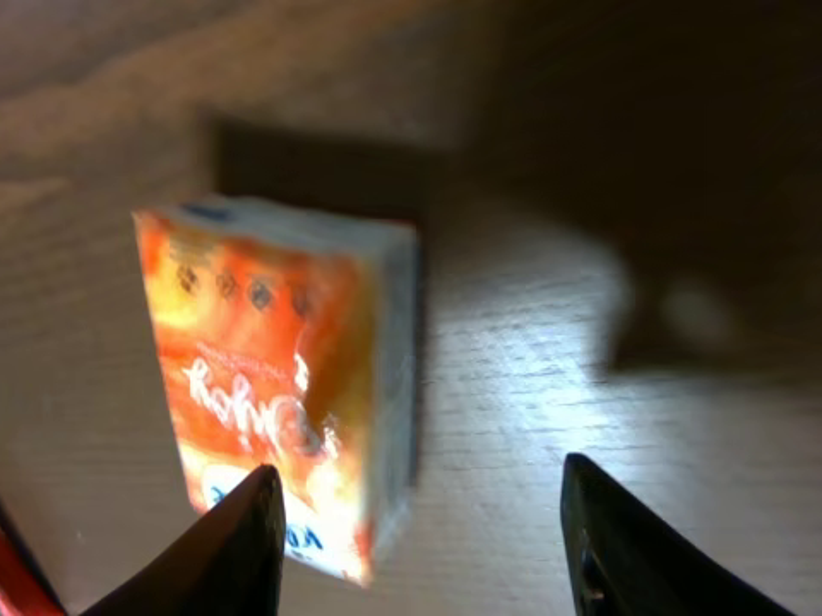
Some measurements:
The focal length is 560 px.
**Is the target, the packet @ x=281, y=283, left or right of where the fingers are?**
left

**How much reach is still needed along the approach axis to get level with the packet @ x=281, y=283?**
1.7 cm

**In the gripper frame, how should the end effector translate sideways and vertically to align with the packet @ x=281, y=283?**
2.2 cm to the left, 3.5 cm up

